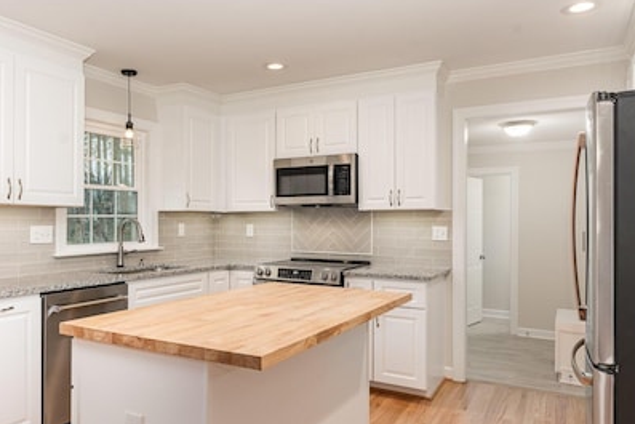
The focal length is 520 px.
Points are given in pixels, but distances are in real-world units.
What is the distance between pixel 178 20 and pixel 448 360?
3.22m

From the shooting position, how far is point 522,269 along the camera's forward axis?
6322 mm

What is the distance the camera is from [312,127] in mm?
4434

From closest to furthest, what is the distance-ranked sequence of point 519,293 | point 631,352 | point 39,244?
1. point 631,352
2. point 39,244
3. point 519,293

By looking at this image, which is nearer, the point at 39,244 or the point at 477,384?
the point at 39,244

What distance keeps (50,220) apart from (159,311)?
200cm

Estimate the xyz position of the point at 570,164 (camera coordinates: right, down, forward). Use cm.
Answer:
(283, -54, 611)

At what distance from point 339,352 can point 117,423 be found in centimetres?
109

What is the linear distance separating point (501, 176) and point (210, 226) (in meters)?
3.61

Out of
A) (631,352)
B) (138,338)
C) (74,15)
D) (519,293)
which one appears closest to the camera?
(138,338)

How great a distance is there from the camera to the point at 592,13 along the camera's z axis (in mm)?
3077

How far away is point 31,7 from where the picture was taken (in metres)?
2.75

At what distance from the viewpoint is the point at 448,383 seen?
419 centimetres

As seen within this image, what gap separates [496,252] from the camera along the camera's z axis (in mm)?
6674

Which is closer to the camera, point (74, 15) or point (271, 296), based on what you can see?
point (271, 296)

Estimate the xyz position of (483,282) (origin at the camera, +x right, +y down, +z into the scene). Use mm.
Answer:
(2096, 900, 6803)

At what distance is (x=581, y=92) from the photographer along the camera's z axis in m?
3.84

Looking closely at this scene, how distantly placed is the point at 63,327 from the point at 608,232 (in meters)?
2.05

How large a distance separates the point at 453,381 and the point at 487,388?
0.25m

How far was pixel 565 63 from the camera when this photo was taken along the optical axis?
3858 mm

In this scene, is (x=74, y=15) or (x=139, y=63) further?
(x=139, y=63)

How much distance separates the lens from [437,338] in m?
4.00

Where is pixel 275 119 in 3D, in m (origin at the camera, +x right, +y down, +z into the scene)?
(-0.38, -0.82, 4.61)
